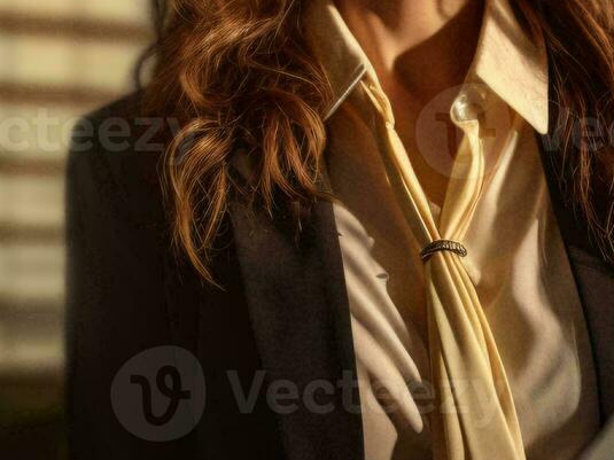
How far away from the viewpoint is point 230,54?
1.23 m

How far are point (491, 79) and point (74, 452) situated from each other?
18.9 inches

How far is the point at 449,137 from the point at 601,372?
0.77ft

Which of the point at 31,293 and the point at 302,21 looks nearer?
the point at 302,21

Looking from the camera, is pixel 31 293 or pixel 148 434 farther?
pixel 31 293

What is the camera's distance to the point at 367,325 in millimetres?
1150

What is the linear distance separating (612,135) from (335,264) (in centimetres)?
25

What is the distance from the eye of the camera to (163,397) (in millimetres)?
1253

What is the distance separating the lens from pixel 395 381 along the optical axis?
1.14 metres

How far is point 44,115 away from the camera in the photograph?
2.53 m

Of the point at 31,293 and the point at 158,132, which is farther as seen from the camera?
the point at 31,293

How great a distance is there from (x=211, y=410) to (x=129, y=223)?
7.3 inches

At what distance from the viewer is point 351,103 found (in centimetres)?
121

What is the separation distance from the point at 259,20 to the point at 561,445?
440 mm

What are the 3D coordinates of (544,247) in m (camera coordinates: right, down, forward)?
(0.20, 0.01, 1.18)

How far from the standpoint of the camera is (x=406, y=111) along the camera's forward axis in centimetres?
122

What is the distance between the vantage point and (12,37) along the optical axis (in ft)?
8.16

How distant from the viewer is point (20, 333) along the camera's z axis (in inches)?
98.9

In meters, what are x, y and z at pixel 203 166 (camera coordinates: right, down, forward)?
(-0.08, -0.05, 1.18)

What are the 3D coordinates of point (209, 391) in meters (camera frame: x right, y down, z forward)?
(-0.08, 0.13, 1.15)

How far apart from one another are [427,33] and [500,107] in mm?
93
